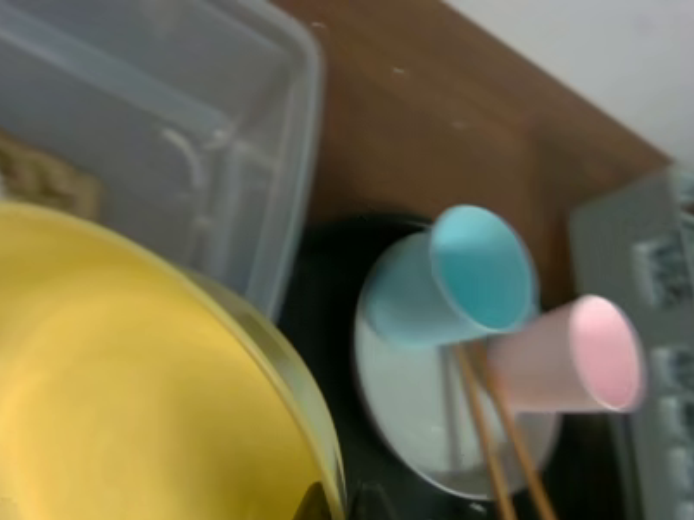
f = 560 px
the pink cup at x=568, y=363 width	0.072 meters
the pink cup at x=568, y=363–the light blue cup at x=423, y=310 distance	0.102 meters
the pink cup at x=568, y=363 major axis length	0.101 meters
